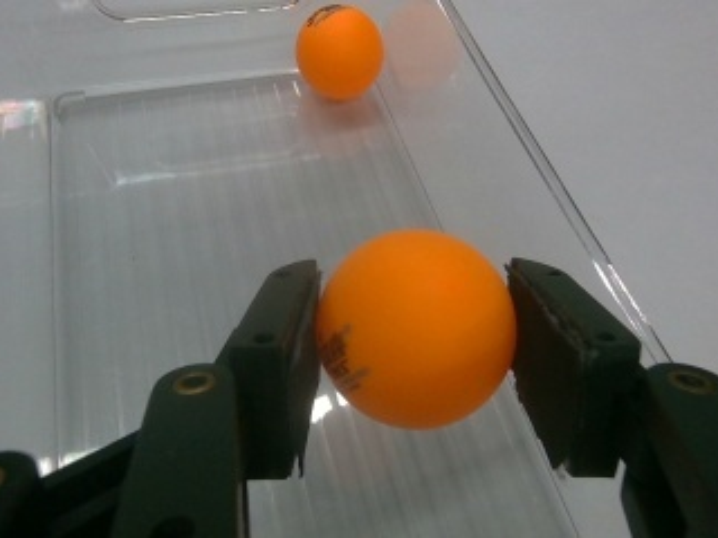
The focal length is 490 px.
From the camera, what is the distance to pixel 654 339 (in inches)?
7.83

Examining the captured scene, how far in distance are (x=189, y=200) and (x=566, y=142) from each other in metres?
0.19

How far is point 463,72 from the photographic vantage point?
0.26 meters

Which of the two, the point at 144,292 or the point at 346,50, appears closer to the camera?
the point at 144,292

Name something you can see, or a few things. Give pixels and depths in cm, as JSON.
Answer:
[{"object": "held ball", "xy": [418, 330], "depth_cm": 7.9}]

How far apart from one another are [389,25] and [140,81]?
138 millimetres

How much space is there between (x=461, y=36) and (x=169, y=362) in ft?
0.76

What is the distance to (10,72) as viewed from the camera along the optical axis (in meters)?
0.23

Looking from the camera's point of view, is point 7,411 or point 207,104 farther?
point 207,104

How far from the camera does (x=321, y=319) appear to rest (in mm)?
91

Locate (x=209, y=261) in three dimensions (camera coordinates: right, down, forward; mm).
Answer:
(-59, -3, 194)

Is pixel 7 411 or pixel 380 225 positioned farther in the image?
pixel 380 225

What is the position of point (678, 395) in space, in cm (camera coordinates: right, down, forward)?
(4.3, 1.7, 6.4)

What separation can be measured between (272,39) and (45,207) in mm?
140

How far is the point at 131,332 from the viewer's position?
0.18m

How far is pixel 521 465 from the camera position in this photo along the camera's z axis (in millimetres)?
170

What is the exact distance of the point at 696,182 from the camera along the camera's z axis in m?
0.24

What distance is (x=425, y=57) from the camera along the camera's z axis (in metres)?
0.27
